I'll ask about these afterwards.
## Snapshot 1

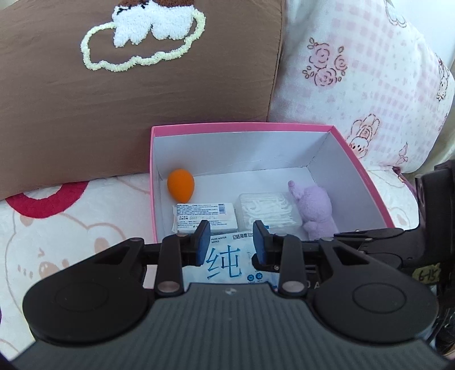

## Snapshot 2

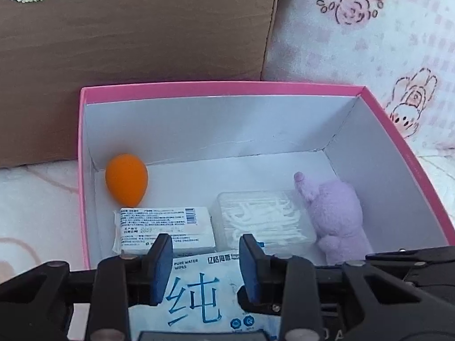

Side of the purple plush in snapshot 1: right.
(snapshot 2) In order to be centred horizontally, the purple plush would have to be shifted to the left.
